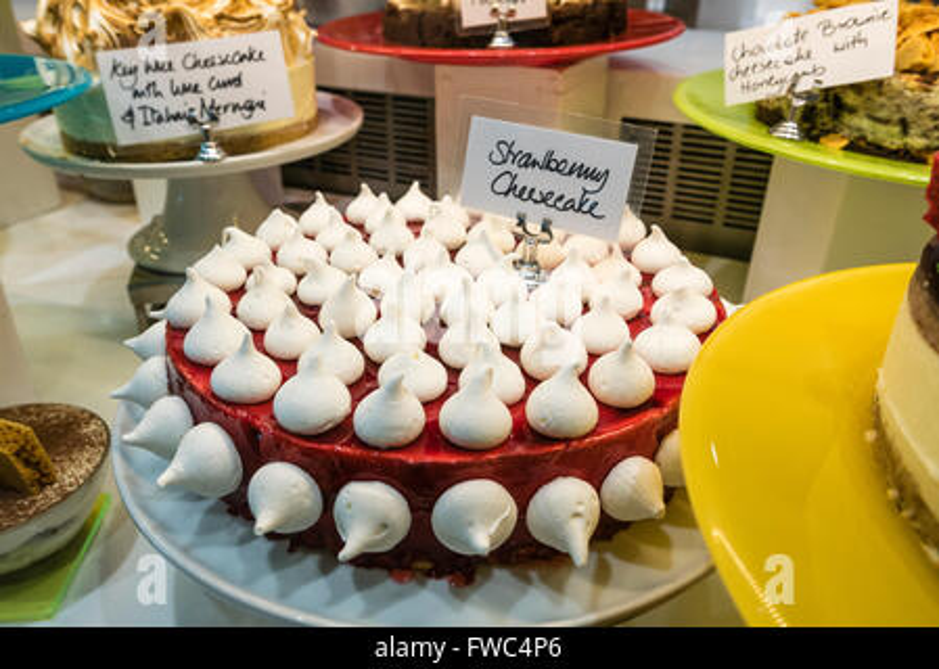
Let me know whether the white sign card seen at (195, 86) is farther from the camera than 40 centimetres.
yes
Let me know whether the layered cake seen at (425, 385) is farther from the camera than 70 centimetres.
no
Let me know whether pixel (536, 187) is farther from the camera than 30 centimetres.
yes
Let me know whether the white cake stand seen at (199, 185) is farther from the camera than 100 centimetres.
no
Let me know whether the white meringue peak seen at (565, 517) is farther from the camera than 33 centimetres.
yes
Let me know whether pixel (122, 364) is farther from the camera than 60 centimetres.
yes
